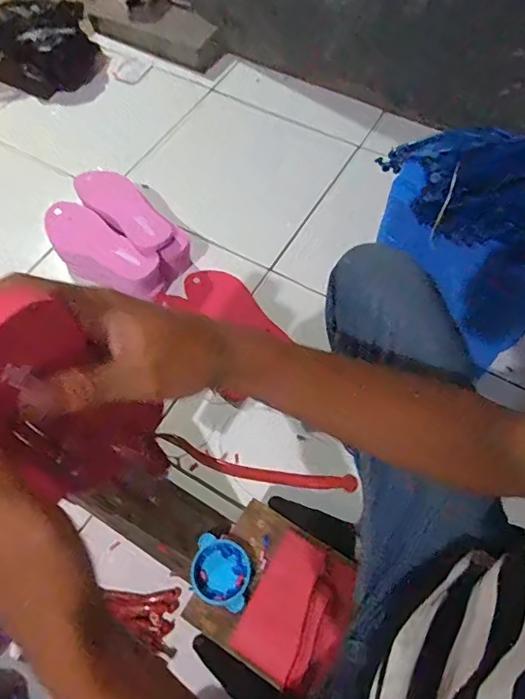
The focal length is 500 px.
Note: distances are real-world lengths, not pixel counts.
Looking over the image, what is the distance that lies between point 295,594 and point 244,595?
0.204 ft

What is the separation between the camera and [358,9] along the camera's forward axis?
0.91 m

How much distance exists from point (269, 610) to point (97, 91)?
3.803ft

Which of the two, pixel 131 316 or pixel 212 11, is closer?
pixel 131 316

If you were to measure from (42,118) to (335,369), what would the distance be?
1187 millimetres

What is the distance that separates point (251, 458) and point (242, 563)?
0.604ft

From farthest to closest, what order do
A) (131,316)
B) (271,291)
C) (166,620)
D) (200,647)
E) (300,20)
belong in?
(300,20) > (271,291) > (166,620) > (200,647) > (131,316)

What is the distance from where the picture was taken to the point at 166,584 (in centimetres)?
72.5

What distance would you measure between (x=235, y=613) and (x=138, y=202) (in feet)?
2.19

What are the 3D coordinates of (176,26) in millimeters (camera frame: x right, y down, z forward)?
(-214, -800, 1215)

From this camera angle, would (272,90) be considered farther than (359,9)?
Yes

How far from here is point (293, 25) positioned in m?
1.07

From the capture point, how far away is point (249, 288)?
0.91 metres

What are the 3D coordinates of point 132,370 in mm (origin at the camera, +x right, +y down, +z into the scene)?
(-68, 11, 260)

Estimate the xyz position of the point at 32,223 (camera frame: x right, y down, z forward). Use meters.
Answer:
(-0.503, -0.275, 1.084)

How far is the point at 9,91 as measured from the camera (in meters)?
1.16

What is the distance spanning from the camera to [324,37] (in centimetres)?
104.3

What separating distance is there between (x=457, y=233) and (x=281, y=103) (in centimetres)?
67.5

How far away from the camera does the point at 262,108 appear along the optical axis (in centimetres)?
115.5

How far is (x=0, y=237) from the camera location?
42.52 inches

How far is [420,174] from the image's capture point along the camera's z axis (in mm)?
637

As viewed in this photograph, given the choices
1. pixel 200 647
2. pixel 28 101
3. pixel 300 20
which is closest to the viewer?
pixel 200 647

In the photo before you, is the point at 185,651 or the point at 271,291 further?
the point at 271,291
